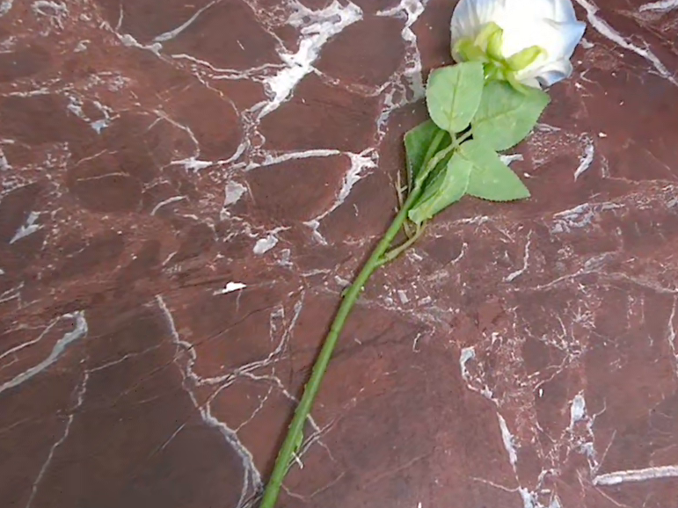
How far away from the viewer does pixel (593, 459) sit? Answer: Around 11.6 in.
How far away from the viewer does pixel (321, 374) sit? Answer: Around 11.1 in.
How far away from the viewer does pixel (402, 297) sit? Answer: Around 12.2 in.
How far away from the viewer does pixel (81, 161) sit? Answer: Around 12.0 in.
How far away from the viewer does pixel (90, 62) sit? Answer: Around 12.9 in.
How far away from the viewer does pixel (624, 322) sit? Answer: Around 13.0 in.
